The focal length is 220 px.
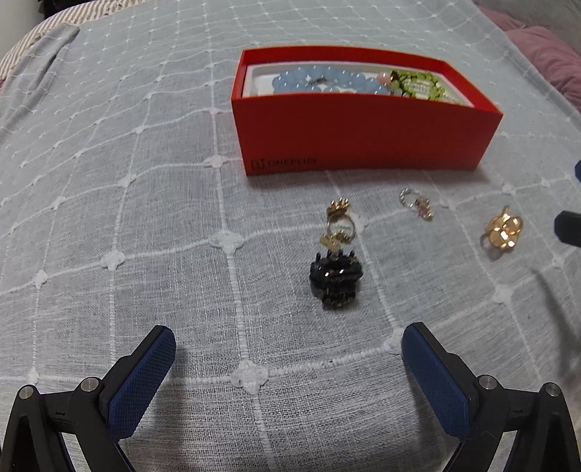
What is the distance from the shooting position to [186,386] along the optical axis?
99 mm

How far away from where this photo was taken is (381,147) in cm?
15.4

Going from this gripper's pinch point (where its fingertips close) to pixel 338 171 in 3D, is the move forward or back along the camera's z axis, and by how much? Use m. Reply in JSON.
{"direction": "forward", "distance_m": 0.036}

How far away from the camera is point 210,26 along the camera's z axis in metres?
0.432

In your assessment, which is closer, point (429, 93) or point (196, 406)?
point (196, 406)

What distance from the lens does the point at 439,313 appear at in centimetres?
11.4

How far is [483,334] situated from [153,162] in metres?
0.241

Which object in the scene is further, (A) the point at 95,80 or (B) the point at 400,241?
(A) the point at 95,80

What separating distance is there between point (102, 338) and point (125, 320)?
19 mm

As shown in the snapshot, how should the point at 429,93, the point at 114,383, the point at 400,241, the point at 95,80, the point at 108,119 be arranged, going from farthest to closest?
the point at 95,80, the point at 108,119, the point at 429,93, the point at 400,241, the point at 114,383

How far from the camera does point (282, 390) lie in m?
0.099

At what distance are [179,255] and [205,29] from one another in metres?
0.575

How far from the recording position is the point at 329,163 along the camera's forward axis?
163 millimetres

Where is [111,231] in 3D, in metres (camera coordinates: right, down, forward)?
(-0.115, -0.008, 0.143)

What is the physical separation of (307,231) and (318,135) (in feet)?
0.186

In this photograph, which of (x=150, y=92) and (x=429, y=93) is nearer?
(x=429, y=93)

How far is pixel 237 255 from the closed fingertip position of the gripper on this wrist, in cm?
3.9

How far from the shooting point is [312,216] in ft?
0.480

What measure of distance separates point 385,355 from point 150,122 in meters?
0.262

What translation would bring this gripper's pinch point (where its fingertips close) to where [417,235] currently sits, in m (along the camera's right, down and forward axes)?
(0.073, -0.039, 0.009)

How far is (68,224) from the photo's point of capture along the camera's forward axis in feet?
0.486

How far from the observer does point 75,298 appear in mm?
119

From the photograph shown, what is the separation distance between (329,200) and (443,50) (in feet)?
1.588

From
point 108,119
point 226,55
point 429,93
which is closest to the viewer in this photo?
point 429,93

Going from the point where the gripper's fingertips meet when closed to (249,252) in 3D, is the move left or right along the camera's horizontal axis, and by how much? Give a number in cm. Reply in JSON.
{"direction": "left", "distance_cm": 2.1}

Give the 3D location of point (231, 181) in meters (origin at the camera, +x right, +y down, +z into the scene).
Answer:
(-0.038, -0.039, 0.162)

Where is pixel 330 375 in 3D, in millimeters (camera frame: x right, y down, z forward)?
(17, 56, 101)
